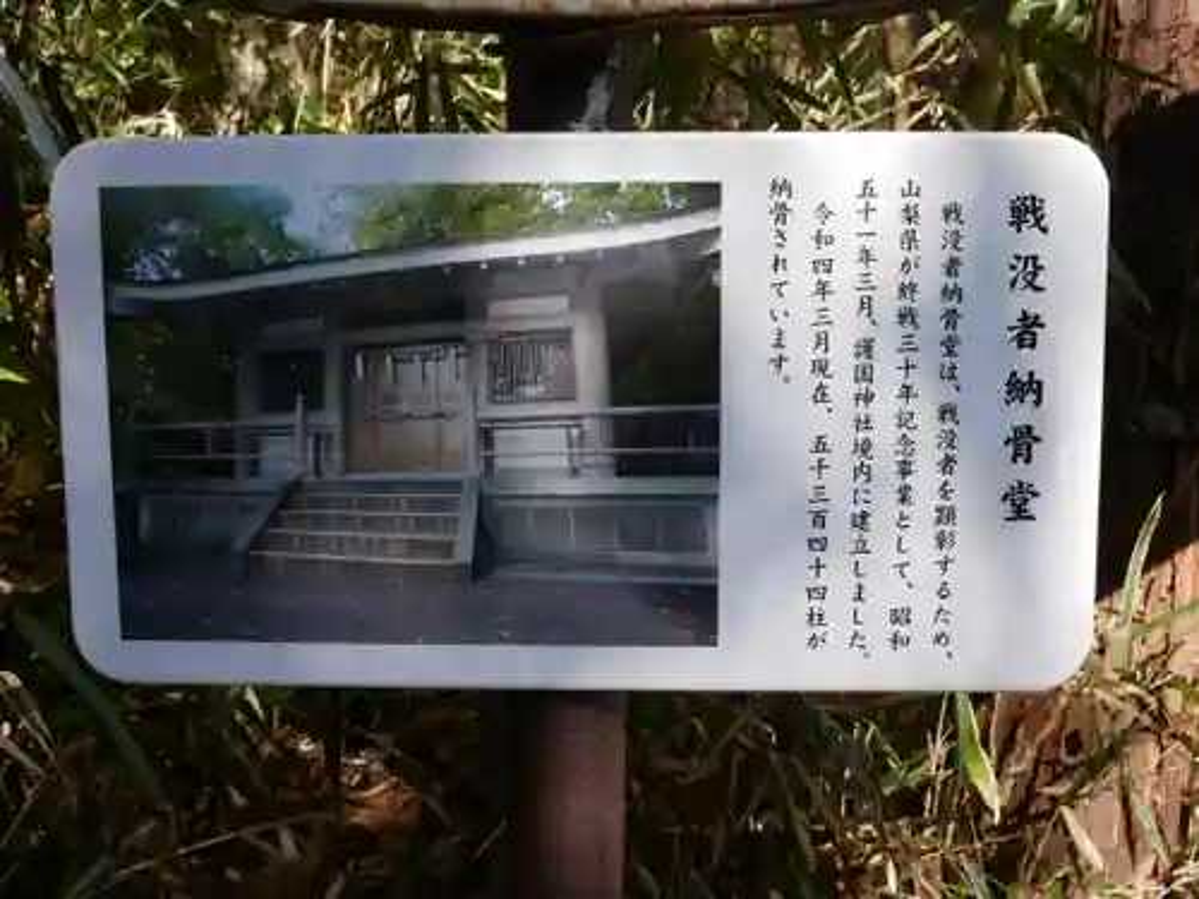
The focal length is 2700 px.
[request] Is the spot at pixel [195, 101] farther from the camera than the sign board frame at [751, 480], or is it the other way around? Answer in a sentence.
[reply] Comparing how far the spot at pixel [195, 101] and the sign board frame at [751, 480] are from the camera, the farther is the spot at pixel [195, 101].
[request] What depth would a depth sensor at the camera report for the green bamboo leaf at [94, 701]? Answer in a sentence.
[reply] Relative to the camera, the green bamboo leaf at [94, 701] sits at a depth of 1.78m.
[request] Guess how far the spot at pixel [857, 171] is from the lens. Answer in a sentence.
[reply] The z-distance from the camera to the spot at pixel [857, 171] is 1.46m.
[request] Which one's nearer, the spot at pixel [348, 75] or the spot at pixel [802, 233]? Answer in a sentence.
[reply] When the spot at pixel [348, 75] and the spot at pixel [802, 233] are compared by distance to the camera, the closer is the spot at pixel [802, 233].
